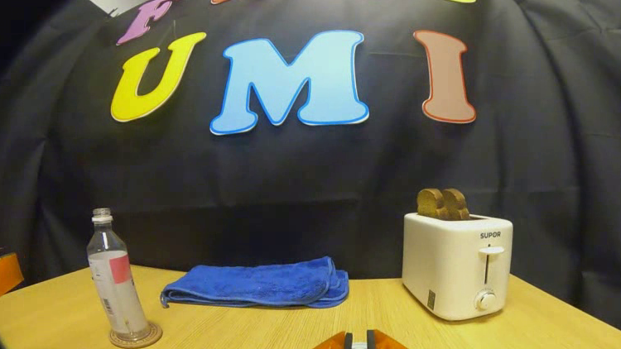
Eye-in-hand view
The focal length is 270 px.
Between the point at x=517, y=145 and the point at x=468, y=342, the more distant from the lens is the point at x=517, y=145.
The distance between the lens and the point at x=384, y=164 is 54 cm.
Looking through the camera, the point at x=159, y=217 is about 58 cm away.
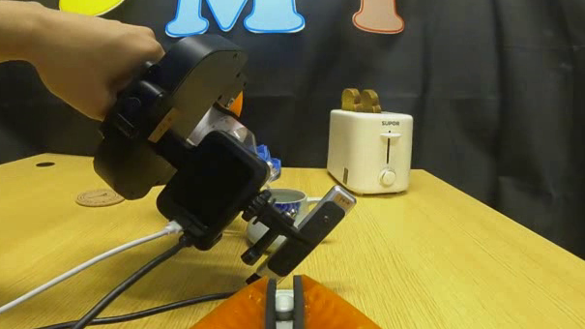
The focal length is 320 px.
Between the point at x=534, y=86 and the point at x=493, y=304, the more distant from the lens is the point at x=534, y=86.
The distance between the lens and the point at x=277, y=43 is 70 cm.
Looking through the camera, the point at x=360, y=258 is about 33 cm away.
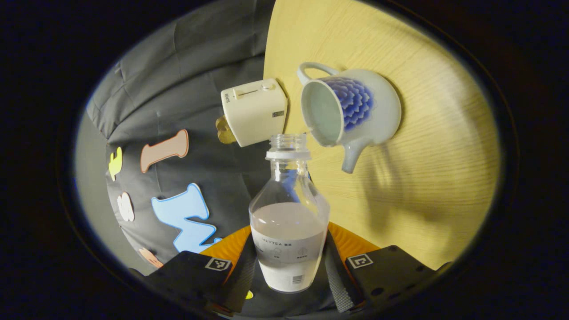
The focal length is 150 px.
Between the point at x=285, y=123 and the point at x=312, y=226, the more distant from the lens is the point at x=285, y=123.
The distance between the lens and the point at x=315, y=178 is 37 cm.
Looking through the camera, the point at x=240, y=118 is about 31 cm away.
